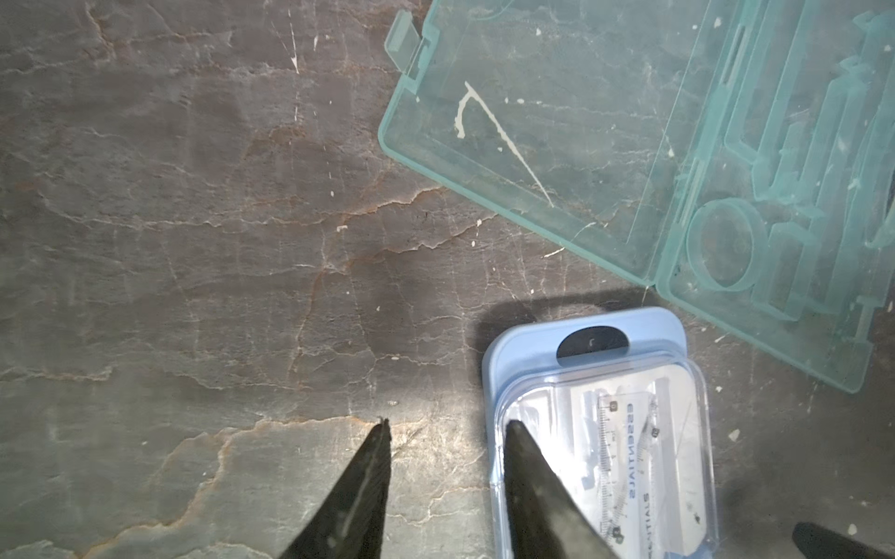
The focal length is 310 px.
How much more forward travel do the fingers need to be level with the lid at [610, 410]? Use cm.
3.2 cm
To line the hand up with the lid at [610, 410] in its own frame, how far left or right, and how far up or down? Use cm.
right 7.1 cm, then down 2.5 cm
